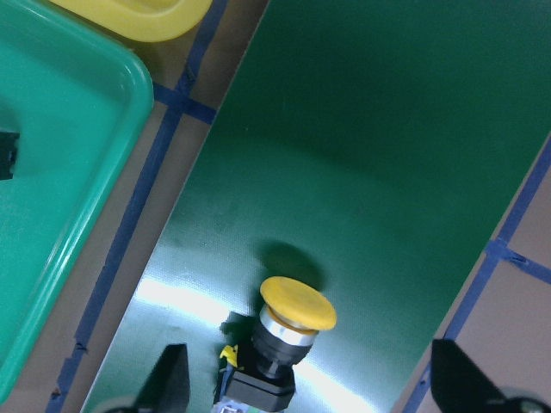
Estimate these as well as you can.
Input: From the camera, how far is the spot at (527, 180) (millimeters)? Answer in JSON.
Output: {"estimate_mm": 275}
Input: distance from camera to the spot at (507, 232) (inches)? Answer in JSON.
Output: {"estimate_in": 11.0}
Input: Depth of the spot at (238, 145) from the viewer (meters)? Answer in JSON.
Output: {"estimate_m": 0.189}
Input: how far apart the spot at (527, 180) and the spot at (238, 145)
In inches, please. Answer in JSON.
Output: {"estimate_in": 8.2}
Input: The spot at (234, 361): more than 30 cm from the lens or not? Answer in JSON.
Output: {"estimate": false}
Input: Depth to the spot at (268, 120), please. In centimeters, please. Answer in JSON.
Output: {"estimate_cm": 18.8}
